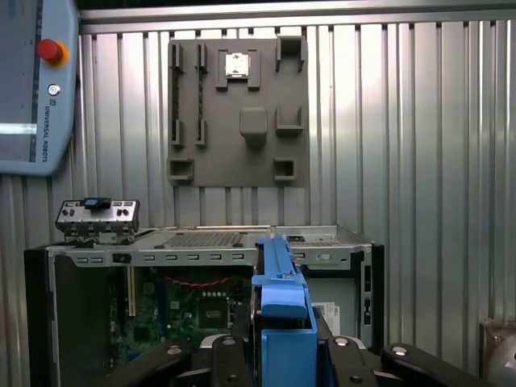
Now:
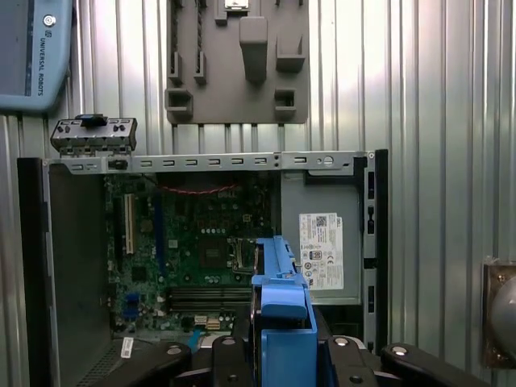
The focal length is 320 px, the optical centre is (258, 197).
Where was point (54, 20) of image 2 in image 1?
[58, 89]
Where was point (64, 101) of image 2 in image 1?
[67, 162]
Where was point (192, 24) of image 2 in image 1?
[193, 90]
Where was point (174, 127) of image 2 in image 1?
[175, 189]
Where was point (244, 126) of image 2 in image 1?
[244, 189]
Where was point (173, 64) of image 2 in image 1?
[175, 132]
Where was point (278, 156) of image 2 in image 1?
hidden
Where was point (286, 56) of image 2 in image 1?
[285, 126]
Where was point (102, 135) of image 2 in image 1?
[106, 218]
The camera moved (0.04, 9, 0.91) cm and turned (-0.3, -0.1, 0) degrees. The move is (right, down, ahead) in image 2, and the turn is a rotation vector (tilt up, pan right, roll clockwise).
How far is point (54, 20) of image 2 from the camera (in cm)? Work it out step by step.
In image 1: (58, 89)
Lens distortion: small
Without the rotation = (58, 89) rotated by (0.3, 0.1, 0) degrees = (58, 87)
Disparity in y = 87 - 20 = 67 px
Pixels from centre = 87 - 197 = -110 px
Depth = (focal length × move down - pixels from centre × move ahead) / disparity = (320 × 9 - (-110) × 0.91) / 67 = (2880 - (-100.1)) / 67 = 2980.1 / 67 = 44.5 cm
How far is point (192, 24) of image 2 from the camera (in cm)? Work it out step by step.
In image 1: (193, 90)
Lens distortion: small
Without the rotation = (193, 90) rotated by (0.3, 0.1, 0) degrees = (193, 88)
Disparity in y = 88 - 24 = 64 px
Pixels from centre = 88 - 197 = -109 px
Depth = (focal length × move down - pixels from centre × move ahead) / disparity = (320 × 9 - (-109) × 0.91) / 64 = (2880 - (-99.19)) / 64 = 2979.19 / 64 = 46.5 cm
